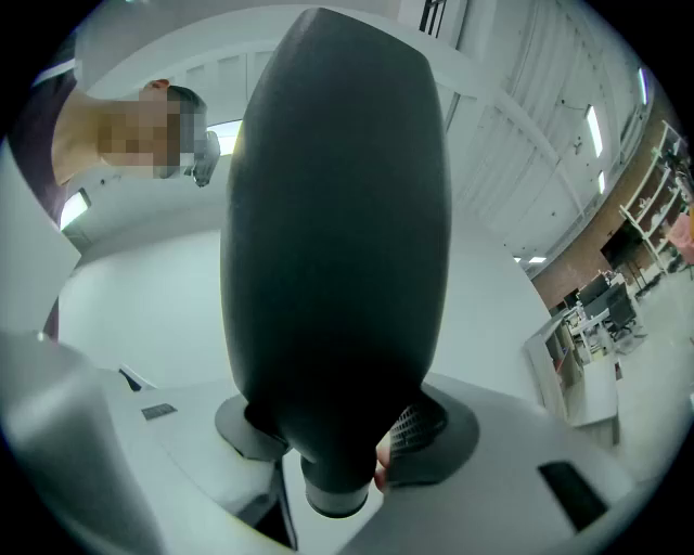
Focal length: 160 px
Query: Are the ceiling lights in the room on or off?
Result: The ceiling lights are on.
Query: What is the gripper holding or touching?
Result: a smooth black object with a narrow neck
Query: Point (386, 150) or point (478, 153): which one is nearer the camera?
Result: point (386, 150)
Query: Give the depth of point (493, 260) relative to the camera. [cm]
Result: 117.7
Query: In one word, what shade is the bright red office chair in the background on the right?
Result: Black
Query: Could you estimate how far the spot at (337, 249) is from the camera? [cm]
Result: 5.4
